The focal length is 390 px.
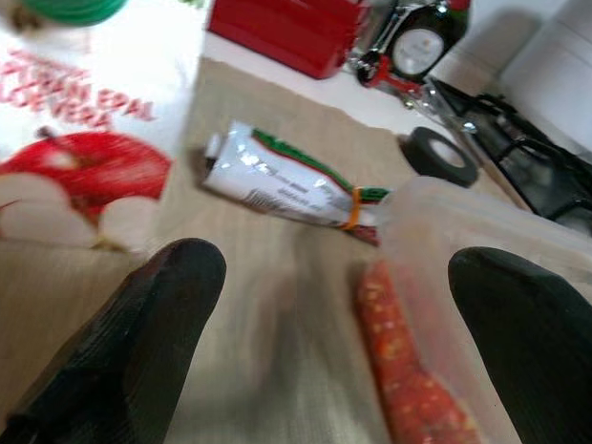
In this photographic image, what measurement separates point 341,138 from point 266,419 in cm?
22.2

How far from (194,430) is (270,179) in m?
0.115

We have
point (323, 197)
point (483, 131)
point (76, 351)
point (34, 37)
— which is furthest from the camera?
point (483, 131)

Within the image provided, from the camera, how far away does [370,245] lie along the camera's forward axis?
219mm

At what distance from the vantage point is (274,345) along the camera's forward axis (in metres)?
0.151

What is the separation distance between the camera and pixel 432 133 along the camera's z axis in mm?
363

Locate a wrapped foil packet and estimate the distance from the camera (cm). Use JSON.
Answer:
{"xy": [283, 183], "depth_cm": 19.8}

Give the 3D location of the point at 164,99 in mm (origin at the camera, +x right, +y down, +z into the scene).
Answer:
(-40, -37, 119)

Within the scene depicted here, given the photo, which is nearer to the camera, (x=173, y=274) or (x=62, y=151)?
(x=173, y=274)

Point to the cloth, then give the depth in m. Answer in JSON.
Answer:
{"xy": [259, 307], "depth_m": 0.158}

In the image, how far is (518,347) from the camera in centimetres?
7.6

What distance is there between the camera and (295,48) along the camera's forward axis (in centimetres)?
33.7

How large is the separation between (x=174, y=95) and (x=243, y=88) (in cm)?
17.4

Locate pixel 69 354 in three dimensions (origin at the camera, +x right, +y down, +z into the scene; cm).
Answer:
(-3.4, 2.0, 5.8)

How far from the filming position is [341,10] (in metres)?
0.327

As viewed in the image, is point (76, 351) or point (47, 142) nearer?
point (76, 351)

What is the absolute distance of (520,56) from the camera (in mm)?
479

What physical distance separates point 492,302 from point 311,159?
0.481 feet

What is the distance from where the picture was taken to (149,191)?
13.5 centimetres
